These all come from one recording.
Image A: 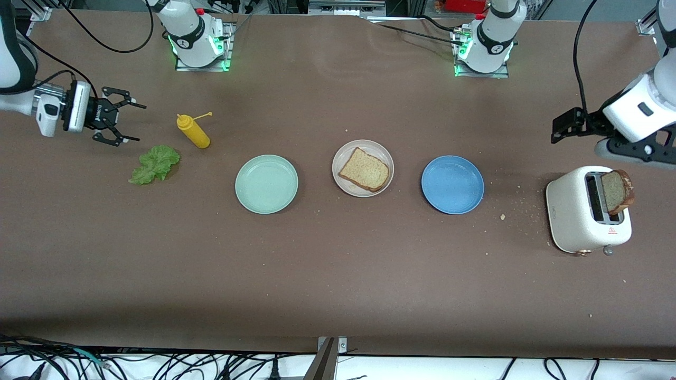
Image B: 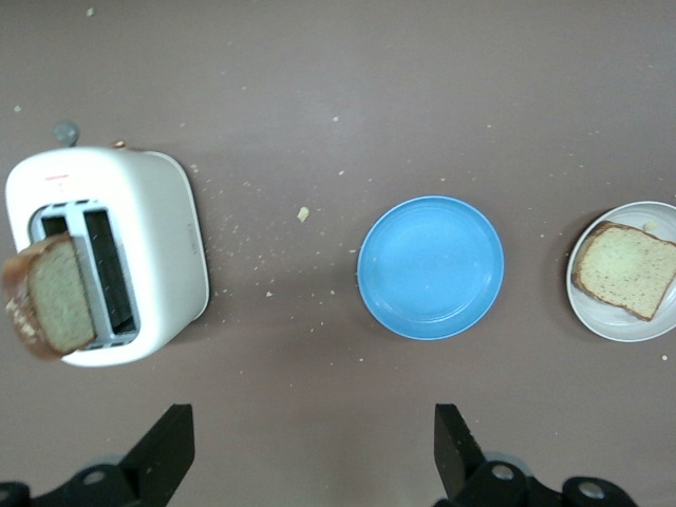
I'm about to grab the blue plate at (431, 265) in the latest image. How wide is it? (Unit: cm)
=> 20.0
